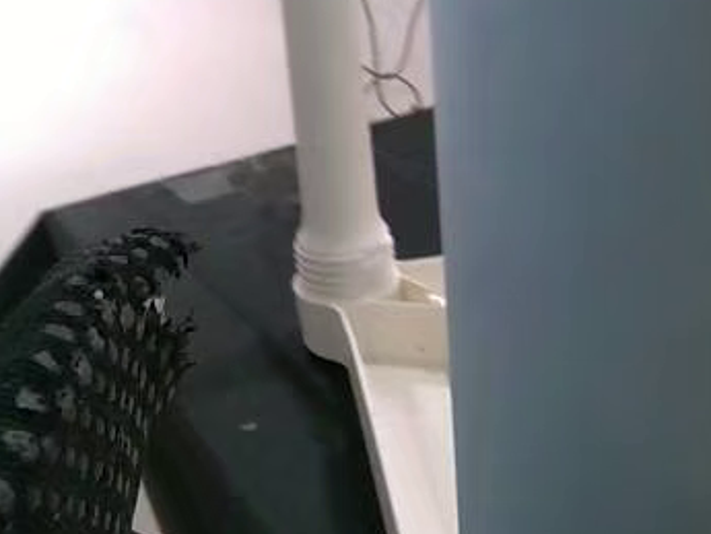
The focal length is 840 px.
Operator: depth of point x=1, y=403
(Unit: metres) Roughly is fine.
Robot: 0.07 metres
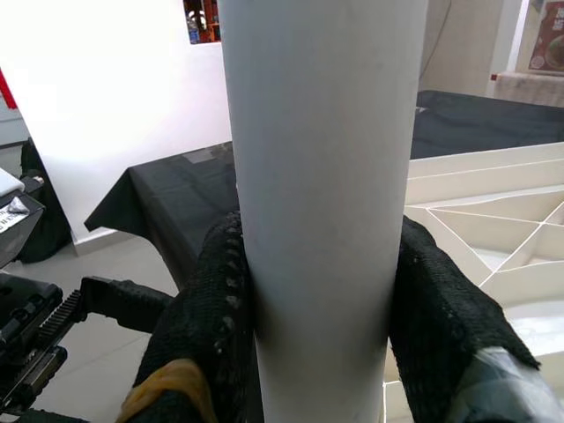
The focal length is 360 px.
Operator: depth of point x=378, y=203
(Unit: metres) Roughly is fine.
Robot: 0.06 metres
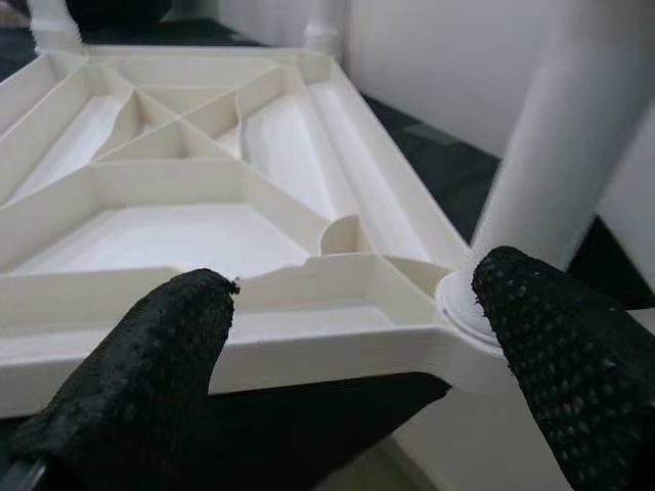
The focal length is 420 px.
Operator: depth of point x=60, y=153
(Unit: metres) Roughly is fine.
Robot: 0.34 metres
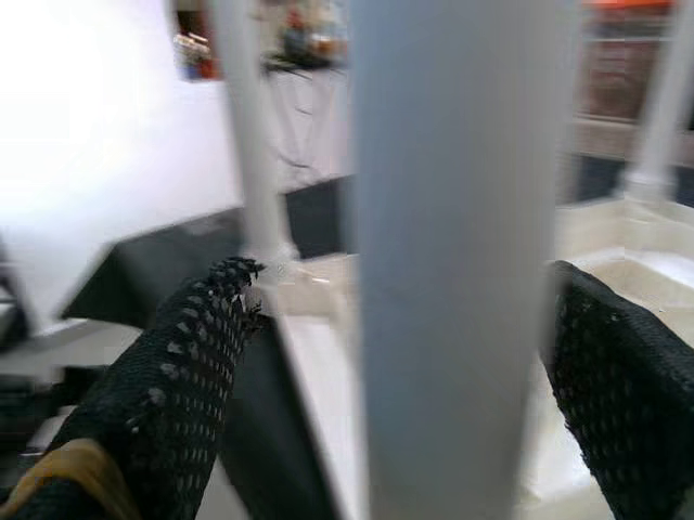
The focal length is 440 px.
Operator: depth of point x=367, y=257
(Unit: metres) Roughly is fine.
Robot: 0.07 metres
